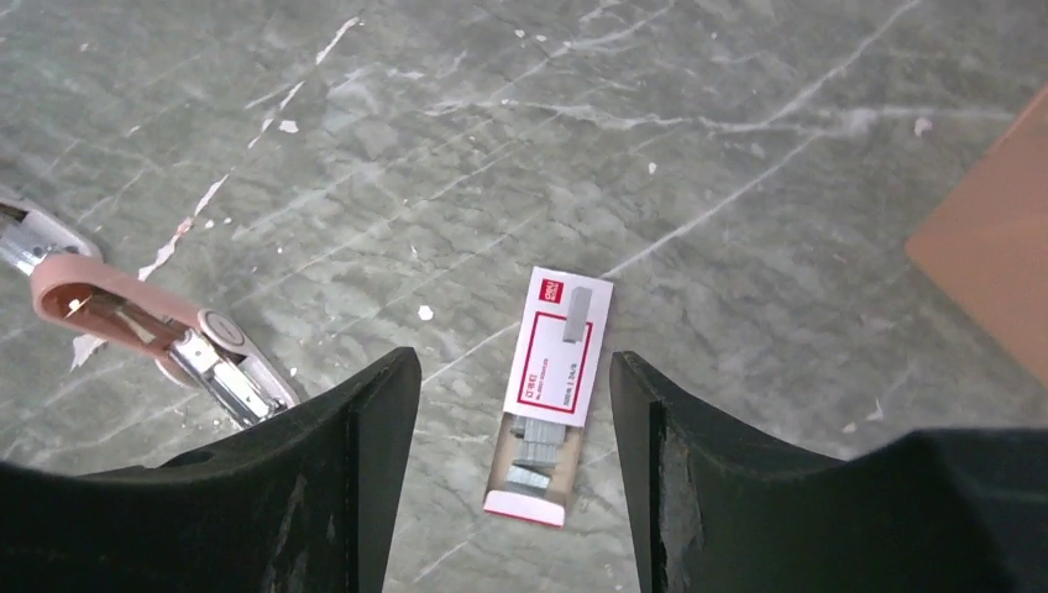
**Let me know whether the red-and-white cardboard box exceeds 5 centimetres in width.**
Nope

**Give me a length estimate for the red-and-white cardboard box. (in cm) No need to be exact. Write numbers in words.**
Eleven centimetres

